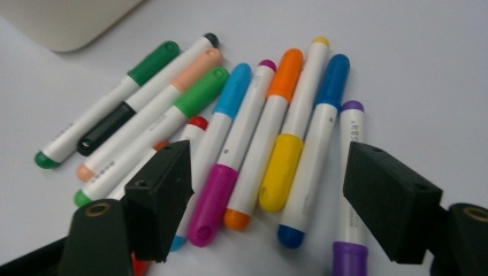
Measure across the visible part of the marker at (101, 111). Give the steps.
True size ≈ 13.5 cm
Opposite edges: (40, 166), (176, 45)
Size in pixels = sqrt((176 - 40)^2 + (166 - 45)^2) = 182 px
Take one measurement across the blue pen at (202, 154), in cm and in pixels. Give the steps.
True size ≈ 1.3 cm
Opposite edges: (196, 152), (214, 159)
Size in pixels = sqrt((214 - 196)^2 + (159 - 152)^2) = 19 px
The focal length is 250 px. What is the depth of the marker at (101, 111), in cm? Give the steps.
Distance = focal length * true size / size in pixels = 250 * 13.5 / 182 = 18.5 cm
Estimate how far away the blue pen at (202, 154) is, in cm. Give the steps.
Distance = focal length * true size / size in pixels = 250 * 1.3 / 19 = 17.1 cm
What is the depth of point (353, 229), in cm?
13.0
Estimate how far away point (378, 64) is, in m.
0.19
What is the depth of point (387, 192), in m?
0.07
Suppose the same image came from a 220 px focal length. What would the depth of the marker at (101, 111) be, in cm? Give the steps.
Distance = focal length * true size / size in pixels = 220 * 13.5 / 182 = 16.3 cm
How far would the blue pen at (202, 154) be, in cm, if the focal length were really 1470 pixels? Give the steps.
Distance = focal length * true size / size in pixels = 1470 * 1.3 / 19 = 100.6 cm
